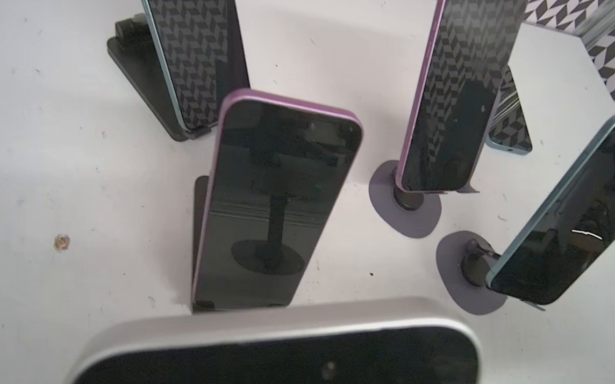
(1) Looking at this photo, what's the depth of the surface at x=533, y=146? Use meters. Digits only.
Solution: 0.541
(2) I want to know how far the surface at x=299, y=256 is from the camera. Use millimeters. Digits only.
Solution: 236
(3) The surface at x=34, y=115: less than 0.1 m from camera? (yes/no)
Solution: no
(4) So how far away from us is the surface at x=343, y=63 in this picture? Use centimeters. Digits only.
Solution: 47.1
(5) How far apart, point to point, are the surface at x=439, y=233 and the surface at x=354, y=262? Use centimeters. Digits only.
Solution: 11.2
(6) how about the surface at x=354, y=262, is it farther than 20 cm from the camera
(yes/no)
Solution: yes
